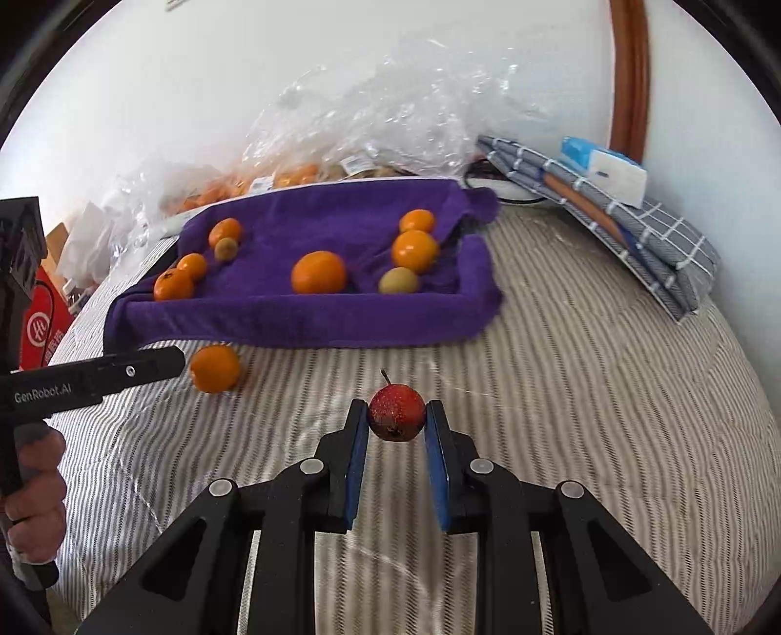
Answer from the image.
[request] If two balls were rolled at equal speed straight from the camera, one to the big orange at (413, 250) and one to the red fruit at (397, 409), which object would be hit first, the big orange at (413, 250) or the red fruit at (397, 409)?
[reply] the red fruit
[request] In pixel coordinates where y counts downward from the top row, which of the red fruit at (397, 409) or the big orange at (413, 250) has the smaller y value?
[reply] the big orange
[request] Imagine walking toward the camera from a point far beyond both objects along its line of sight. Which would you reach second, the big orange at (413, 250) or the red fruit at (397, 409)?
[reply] the red fruit
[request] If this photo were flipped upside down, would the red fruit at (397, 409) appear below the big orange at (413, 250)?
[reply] no
